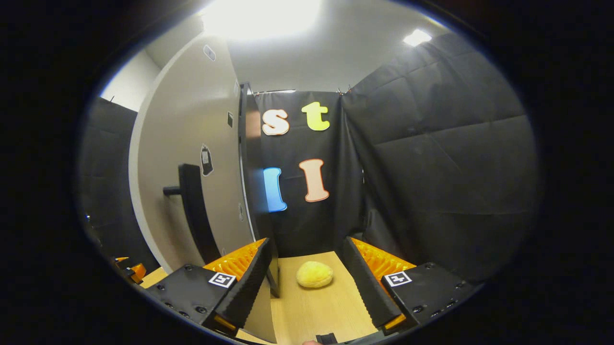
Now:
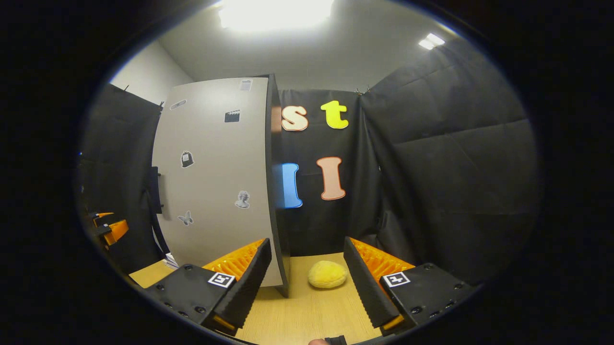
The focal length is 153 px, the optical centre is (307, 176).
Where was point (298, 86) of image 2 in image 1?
[279, 89]
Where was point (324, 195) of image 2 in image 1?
[308, 197]
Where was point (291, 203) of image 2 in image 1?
[275, 207]
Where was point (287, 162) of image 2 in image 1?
[268, 167]
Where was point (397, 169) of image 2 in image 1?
[379, 170]
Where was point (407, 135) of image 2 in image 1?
[388, 135]
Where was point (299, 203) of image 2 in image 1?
[283, 206]
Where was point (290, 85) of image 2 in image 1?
[272, 88]
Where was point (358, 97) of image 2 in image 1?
[339, 97]
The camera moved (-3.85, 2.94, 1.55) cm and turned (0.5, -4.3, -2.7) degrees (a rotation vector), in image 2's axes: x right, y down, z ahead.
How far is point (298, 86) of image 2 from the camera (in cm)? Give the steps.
Match in image 1: (279, 89)
Lens distortion: too large to triangulate
Depth by eye ≈ 106.0 cm
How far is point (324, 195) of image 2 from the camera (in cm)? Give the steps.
Match in image 1: (308, 197)
Lens distortion: small
Without the rotation = (308, 197) rotated by (-0.5, 4.3, 2.7) degrees = (318, 199)
Parallax in x = 318 - 324 = -6 px, too small to triangulate
Depth by eye ≈ 97.5 cm
